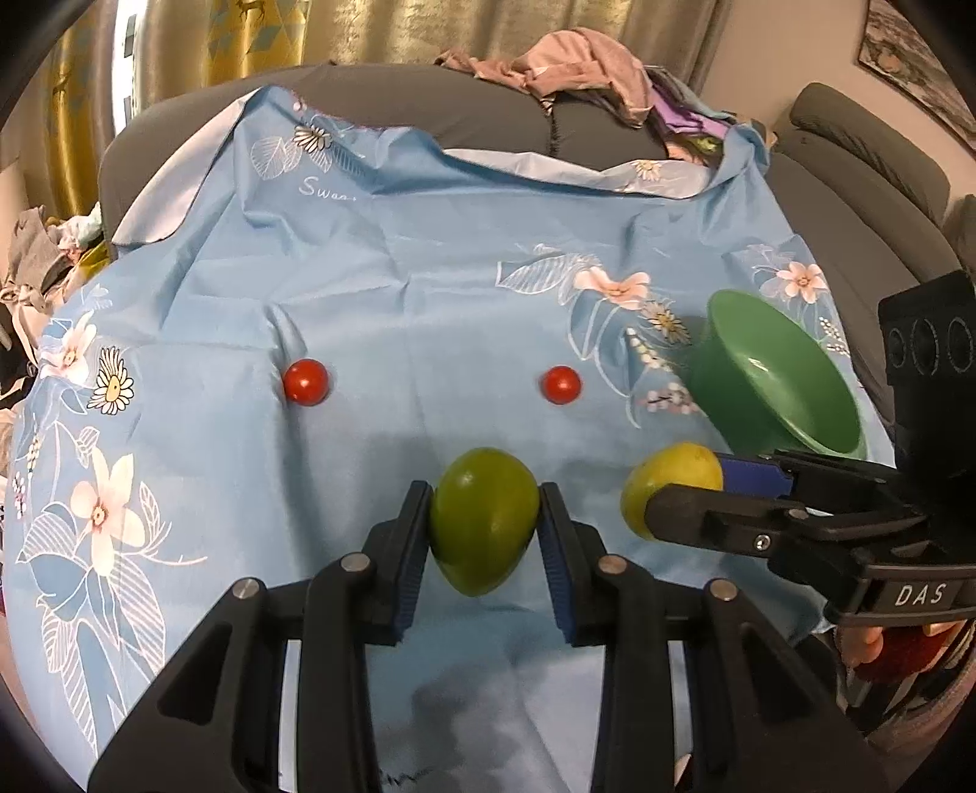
Input: Edge to edge, how wide is the green fruit at column 486, row 496? I need it in centimeters. Format: JSON
Output: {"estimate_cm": 3.0}
Input: I'm wondering whether the small red tomato at column 560, row 383 is less wide than 6 centimeters. Format: JSON
Output: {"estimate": true}
Input: How far does the light blue flowered cloth at column 438, row 279 sit from the small red tomato at column 560, row 383? I need it in centimeters. Format: JSON
Output: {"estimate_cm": 13.5}
